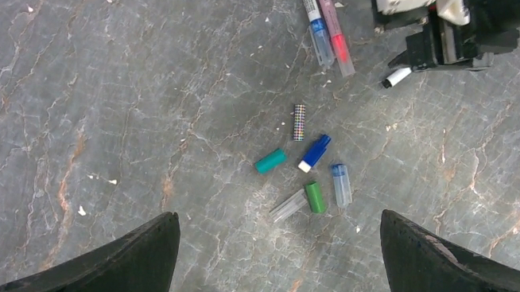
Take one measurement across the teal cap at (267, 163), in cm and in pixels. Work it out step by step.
True size ≈ 3.1 cm
Edges: (257, 170), (284, 153)
Size in the image = √((284 - 257)² + (170 - 153)²) = 32 px
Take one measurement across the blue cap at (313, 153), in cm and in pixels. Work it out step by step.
True size ≈ 4.2 cm
Edges: (301, 170), (328, 136)
Size in the image = √((328 - 301)² + (170 - 136)²) = 43 px
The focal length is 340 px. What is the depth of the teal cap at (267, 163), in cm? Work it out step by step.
Depth = focal length · true size / size in the image = 340 · 3.1 / 32 = 32.9 cm
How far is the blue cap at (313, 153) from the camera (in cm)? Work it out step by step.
Depth = focal length · true size / size in the image = 340 · 4.2 / 43 = 33.2 cm
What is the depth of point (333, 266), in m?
0.359
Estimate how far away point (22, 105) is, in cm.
34.7
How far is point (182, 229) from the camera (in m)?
0.358
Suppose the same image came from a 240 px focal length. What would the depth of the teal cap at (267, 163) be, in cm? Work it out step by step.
Depth = focal length · true size / size in the image = 240 · 3.1 / 32 = 23.2 cm
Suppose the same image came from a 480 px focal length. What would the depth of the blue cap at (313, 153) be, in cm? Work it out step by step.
Depth = focal length · true size / size in the image = 480 · 4.2 / 43 = 46.9 cm
